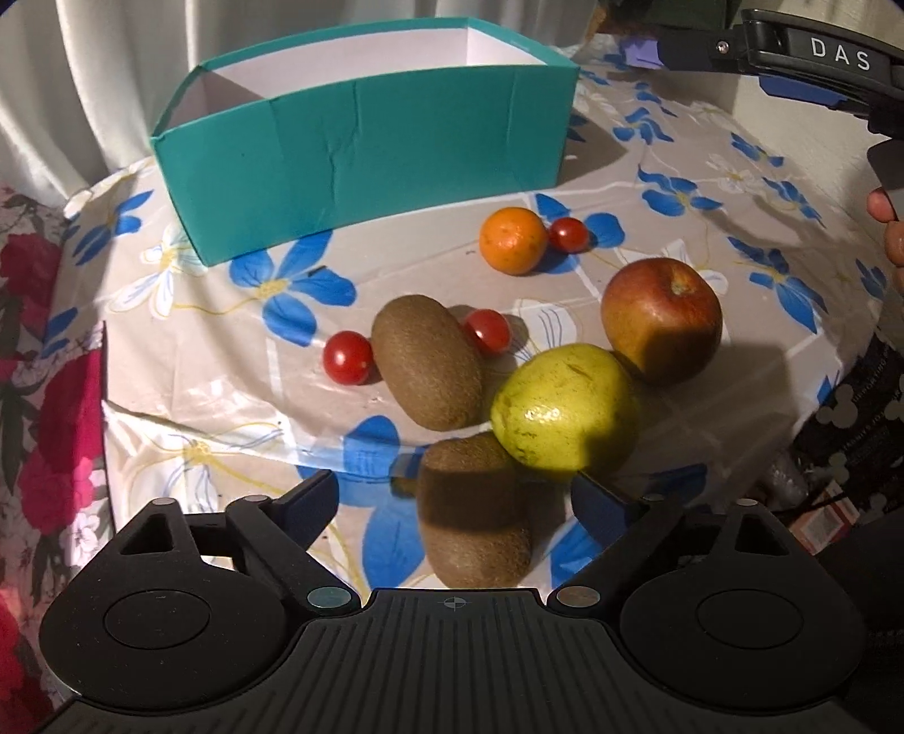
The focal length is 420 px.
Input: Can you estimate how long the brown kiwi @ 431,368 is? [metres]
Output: 0.070
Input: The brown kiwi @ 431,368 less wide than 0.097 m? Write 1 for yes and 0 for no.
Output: 1
